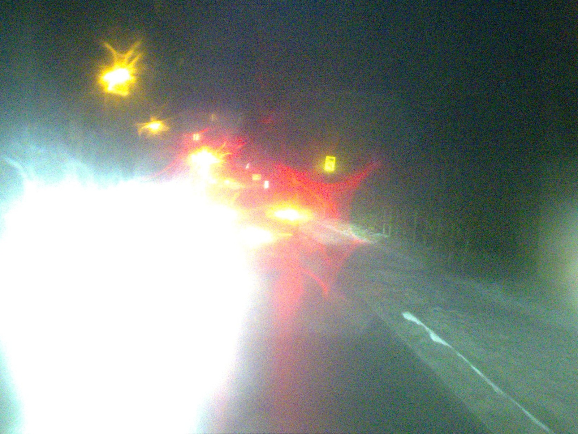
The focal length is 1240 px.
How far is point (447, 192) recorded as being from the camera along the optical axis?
41536mm

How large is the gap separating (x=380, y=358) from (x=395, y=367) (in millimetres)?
589

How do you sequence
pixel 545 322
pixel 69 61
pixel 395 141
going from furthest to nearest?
pixel 395 141 → pixel 69 61 → pixel 545 322

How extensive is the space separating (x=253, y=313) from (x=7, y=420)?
53.5ft

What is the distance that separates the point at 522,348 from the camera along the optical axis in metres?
11.4

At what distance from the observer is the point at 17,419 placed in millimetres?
8126

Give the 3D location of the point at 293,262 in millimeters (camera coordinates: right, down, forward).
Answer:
(98, 884, 24338)

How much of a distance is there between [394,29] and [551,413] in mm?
37849

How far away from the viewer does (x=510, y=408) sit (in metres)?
8.58

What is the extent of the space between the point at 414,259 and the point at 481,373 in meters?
17.5

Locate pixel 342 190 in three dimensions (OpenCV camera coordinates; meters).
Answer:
(2.38, -1.20, 55.42)

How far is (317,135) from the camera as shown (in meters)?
55.5

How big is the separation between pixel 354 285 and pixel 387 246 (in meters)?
12.3

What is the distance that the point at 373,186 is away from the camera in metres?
55.3

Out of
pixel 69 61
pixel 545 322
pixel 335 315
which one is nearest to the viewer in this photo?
pixel 545 322

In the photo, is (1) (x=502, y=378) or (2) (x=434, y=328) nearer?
(1) (x=502, y=378)

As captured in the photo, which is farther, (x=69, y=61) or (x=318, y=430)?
(x=69, y=61)

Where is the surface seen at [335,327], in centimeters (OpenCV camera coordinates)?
(53, 126, 1427)

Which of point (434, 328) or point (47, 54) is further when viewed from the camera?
point (47, 54)

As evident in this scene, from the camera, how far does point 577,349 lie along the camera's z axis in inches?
442

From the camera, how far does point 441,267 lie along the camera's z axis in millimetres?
24687

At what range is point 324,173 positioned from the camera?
55.4 m

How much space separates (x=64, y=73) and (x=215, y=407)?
4089 centimetres
